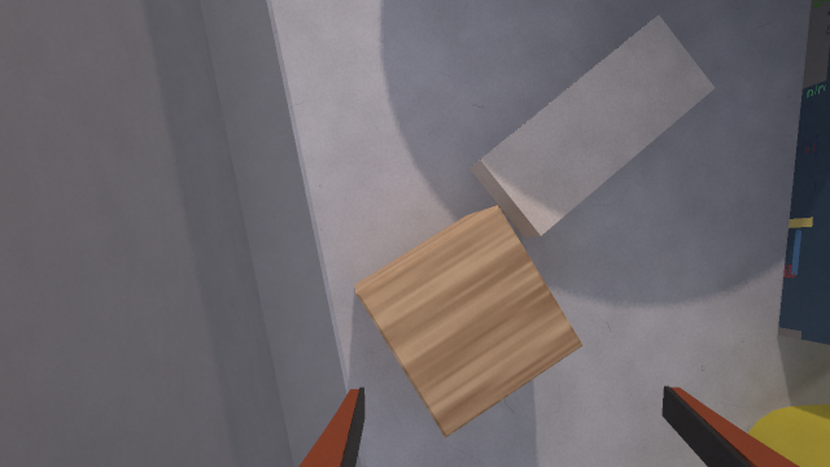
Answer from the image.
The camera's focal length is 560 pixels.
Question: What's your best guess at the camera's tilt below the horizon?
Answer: 83 degrees.

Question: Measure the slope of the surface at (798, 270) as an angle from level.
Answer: 90 degrees.

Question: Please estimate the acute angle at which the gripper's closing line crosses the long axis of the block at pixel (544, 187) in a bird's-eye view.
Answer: 39 degrees.

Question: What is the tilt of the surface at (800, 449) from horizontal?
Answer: 90 degrees.

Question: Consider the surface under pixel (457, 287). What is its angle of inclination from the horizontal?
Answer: 0 degrees.

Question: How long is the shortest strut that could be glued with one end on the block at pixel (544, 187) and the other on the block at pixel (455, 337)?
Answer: 1.4 cm.

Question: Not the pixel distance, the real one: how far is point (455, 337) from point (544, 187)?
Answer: 7.5 cm.

